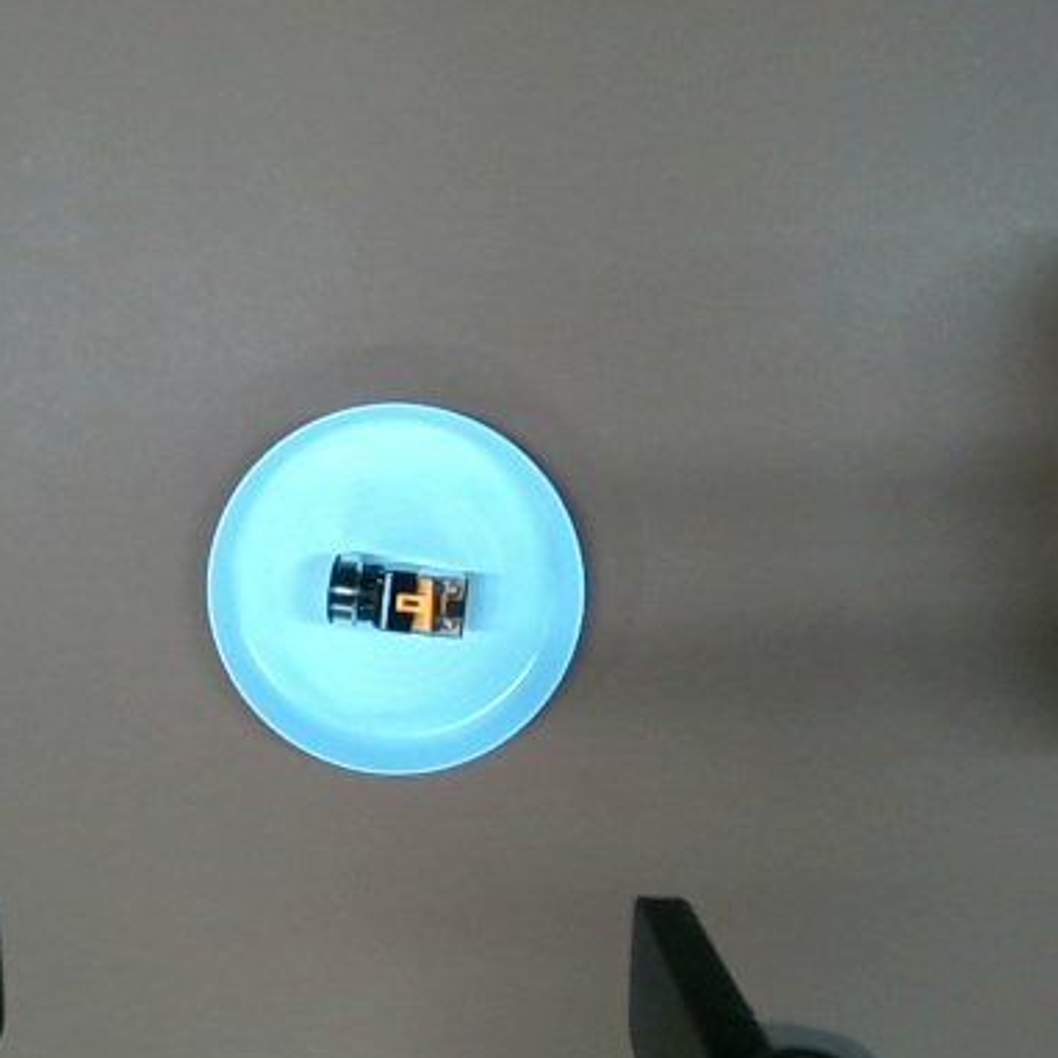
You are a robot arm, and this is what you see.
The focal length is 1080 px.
### Work out how far the orange switch at pixel (402, 599) is from the blue plate at pixel (319, 679). Answer in centimeters. Tell me briefly.
The distance is about 7.4 centimetres.

### Compute the depth of the orange switch at pixel (402, 599) in camera coordinates. Answer in centimeters. Tell me briefly.
Around 51.1 centimetres.

### Could you tell me the width of the blue plate at pixel (319, 679) in centimeters? Tell me briefly.
It's about 18.7 centimetres across.

### Find the distance between the blue plate at pixel (319, 679) and the camera. Answer in centimeters. Tell me briefly.
Estimated at 55.4 centimetres.

